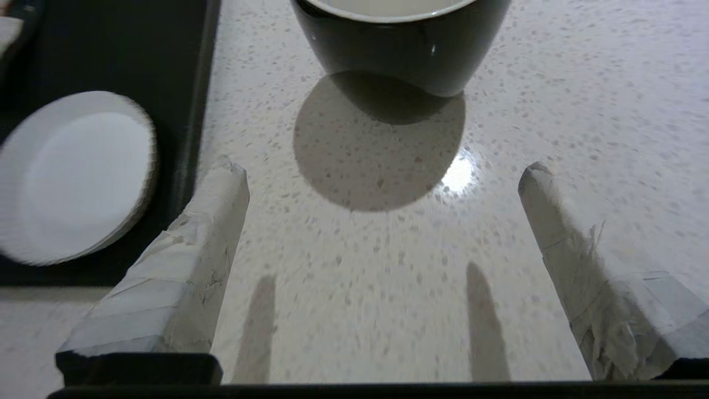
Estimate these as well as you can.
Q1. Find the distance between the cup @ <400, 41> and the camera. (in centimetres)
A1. About 12.1 centimetres.

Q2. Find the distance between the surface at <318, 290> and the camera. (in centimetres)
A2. About 18.5 centimetres.

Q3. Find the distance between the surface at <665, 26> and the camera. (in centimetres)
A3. About 19.6 centimetres.

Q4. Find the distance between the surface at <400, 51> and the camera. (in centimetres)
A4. About 12.6 centimetres.

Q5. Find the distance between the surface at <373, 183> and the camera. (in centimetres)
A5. About 19.7 centimetres.

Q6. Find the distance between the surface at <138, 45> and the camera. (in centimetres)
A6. About 24.8 centimetres.

